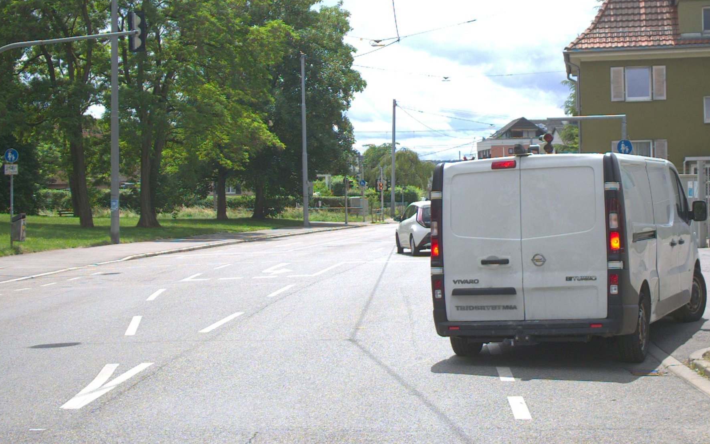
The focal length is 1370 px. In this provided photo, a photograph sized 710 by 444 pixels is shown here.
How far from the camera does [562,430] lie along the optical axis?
9202 millimetres

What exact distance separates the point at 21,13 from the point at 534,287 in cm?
4897

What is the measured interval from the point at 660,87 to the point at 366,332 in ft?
123

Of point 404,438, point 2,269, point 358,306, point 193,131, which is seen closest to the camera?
point 404,438

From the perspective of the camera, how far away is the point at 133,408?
10165 millimetres

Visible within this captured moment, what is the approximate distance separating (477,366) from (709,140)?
4038 centimetres

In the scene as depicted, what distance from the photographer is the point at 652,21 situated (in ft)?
171

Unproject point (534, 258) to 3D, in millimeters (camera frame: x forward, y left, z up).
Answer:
(12175, -1588, -320)

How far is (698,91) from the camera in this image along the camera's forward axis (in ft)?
167

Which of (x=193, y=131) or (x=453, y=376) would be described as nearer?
(x=453, y=376)

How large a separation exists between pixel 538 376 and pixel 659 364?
1568 mm

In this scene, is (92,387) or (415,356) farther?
(415,356)

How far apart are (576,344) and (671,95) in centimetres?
4077

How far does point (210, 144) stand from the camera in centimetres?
6733

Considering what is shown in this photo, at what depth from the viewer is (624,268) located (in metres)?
11.9

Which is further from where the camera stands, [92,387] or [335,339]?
[335,339]

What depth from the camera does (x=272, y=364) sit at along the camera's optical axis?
13.0 metres

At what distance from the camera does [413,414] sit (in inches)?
388

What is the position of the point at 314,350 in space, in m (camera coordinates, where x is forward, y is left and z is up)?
(14.11, 0.42, -1.32)

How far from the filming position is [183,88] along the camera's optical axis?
6749cm

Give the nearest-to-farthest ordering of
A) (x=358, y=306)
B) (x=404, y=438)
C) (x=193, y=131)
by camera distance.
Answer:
(x=404, y=438) → (x=358, y=306) → (x=193, y=131)

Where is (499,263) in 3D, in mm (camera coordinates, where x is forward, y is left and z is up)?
(12290, -1291, -367)

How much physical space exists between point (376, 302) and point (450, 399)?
10003 mm
